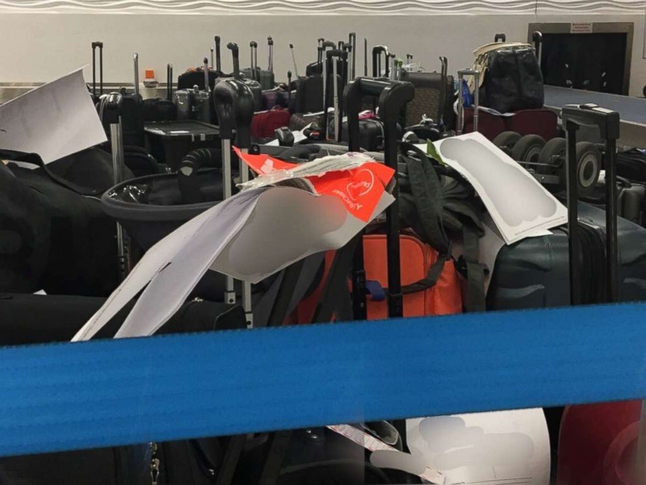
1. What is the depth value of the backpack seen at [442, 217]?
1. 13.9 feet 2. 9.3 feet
2.
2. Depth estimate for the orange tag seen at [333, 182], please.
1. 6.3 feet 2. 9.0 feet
1.
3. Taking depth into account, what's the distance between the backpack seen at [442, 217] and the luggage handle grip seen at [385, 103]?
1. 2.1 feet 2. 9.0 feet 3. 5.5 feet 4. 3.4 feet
1.
